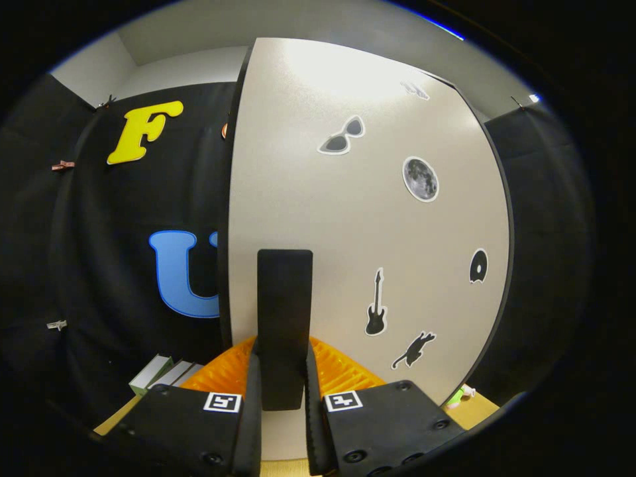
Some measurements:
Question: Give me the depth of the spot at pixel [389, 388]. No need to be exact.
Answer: 7 cm

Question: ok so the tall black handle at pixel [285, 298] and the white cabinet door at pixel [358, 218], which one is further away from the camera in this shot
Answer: The white cabinet door

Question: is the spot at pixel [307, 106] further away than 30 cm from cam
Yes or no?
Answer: No

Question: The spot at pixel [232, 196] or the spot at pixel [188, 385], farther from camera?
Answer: The spot at pixel [232, 196]

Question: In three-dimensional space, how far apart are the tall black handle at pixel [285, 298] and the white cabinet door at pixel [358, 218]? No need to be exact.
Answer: 9 cm

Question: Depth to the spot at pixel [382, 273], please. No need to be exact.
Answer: 17 cm

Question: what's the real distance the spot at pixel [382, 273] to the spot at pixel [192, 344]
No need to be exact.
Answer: 68 cm

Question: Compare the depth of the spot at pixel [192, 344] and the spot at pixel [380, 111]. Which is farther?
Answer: The spot at pixel [192, 344]

